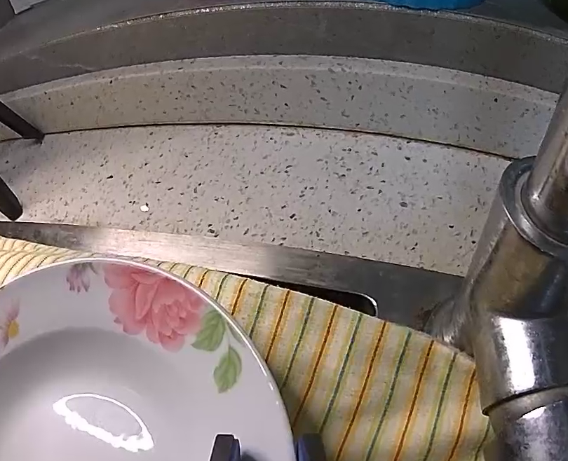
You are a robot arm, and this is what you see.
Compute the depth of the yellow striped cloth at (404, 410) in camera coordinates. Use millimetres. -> 135
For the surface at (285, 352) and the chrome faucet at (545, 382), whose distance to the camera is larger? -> surface at (285, 352)
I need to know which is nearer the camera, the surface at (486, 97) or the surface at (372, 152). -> surface at (486, 97)
